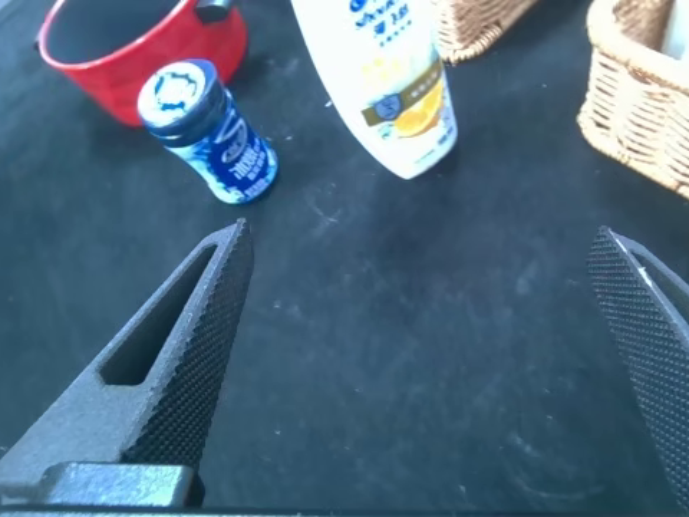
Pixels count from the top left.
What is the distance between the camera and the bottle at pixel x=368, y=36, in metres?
The bottle at pixel x=368, y=36 sits about 0.196 m away.
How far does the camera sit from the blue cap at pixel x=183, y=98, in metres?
About 0.248 m from the camera.
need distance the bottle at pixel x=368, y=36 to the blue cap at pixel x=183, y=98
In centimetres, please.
They're about 11.4 cm apart.
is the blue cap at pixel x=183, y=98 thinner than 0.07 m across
yes
